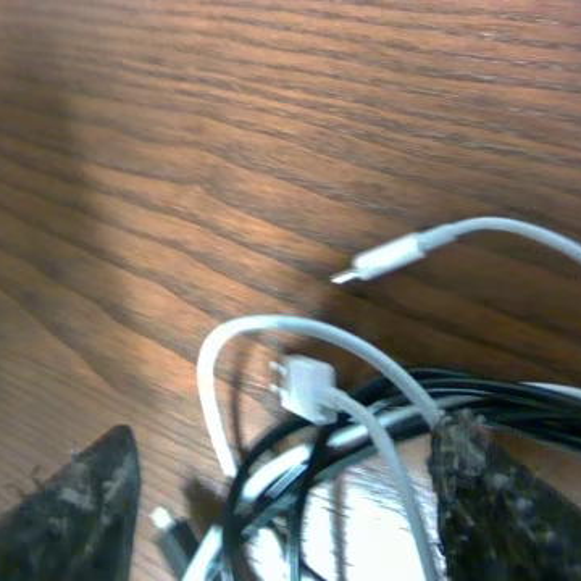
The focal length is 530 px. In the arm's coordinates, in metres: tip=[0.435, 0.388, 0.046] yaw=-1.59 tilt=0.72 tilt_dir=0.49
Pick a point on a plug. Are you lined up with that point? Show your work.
Plug: pixel (304, 373)
Going straight down, the gripper lands at: (341, 452)
Gap right in the image ≈ -0.010 m
Gap up in the image ≈ 0.020 m
Image right, in the arm's axes = (cos(yaw), sin(yaw)) = (cos(-1.59), sin(-1.59)) = (-0.019, -1.000)
Image up, in the arm's axes = (-sin(yaw), cos(yaw)) = (1.000, -0.019)
Move = gap right * image right + gap up * image up = -0.010 * (-0.019, -1.000) + 0.020 * (1.000, -0.019) = (0.020, 0.010) m
New position = tip + move = (0.435, 0.388) + (0.020, 0.010) = (0.455, 0.398) m
Distance to move = sqrt(0.020^2 + 0.010^2) = 0.022 m
Lined up (within 0.02 m)? 0.022 >= 0.02, so no
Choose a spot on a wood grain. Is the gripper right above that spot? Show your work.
Wood grain: pixel (78, 176)
Going straight down, the gripper lands at: (341, 452)
Gap right in the image ≈ -0.094 m
Gap up in the image ≈ 0.089 m
Image right, in the arm's axes = (cos(yaw), sin(yaw)) = (cos(-1.59), sin(-1.59)) = (-0.019, -1.000)
Image up, in the arm's axes = (-sin(yaw), cos(yaw)) = (1.000, -0.019)
Move = gap right * image right + gap up * image up = -0.094 * (-0.019, -1.000) + 0.089 * (1.000, -0.019) = (0.091, 0.092) m
New position = tip + move = (0.435, 0.388) + (0.091, 0.092) = (0.526, 0.480) m
Distance to move = sqrt(0.091^2 + 0.092^2) = 0.129 m
Lined up (within 0.02 m)? 0.129 >= 0.02, so no
